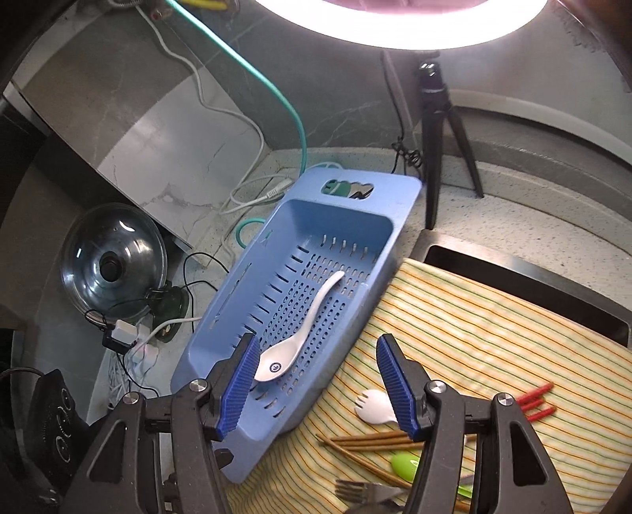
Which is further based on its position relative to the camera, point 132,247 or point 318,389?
point 132,247

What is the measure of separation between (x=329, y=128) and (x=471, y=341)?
38.7 centimetres

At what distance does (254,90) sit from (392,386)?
49.6 centimetres

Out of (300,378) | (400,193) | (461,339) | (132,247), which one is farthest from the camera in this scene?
(132,247)

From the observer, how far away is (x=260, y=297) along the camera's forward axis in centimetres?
34.4

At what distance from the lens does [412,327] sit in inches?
8.64

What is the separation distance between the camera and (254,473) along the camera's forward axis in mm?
223

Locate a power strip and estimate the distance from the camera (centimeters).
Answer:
(150, 356), 42.8 centimeters

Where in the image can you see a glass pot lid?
[115, 265]

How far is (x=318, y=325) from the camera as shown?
11.68 inches

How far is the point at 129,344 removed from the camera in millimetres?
404

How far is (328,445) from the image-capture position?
0.639ft

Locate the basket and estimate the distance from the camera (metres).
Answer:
[221, 316], 0.305 metres

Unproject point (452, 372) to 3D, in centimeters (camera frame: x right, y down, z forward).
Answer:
(12.2, 8.8, 18.2)

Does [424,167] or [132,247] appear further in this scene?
[132,247]

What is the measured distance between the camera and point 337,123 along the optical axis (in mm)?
352

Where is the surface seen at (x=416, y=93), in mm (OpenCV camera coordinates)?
(137, -250, 247)

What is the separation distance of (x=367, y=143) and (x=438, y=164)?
0.171 meters

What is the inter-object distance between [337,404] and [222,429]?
0.177 m

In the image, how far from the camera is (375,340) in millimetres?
228
